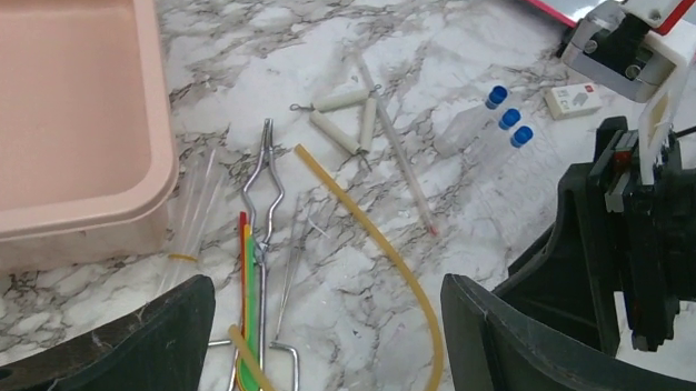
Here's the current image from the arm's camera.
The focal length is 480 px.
<question>Imagine arms parked at each side of the frame. Which arm, left or right, would need to stretch less to reach the pink tub at (29, 163)?</question>
<answer>Left.</answer>
<question>To move the pink tub at (29, 163) off the picture by the shortest route, should it be slid right or left?</question>
<answer>Left.</answer>
